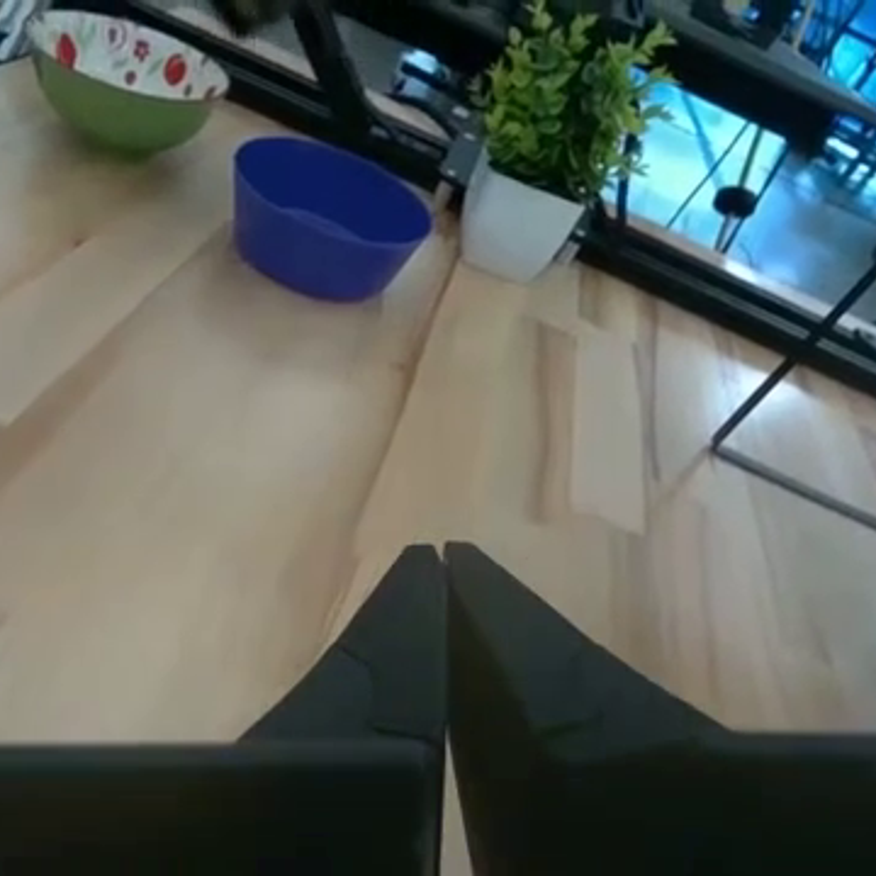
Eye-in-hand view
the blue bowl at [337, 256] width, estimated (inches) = 3.9
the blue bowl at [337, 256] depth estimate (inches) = 16.5
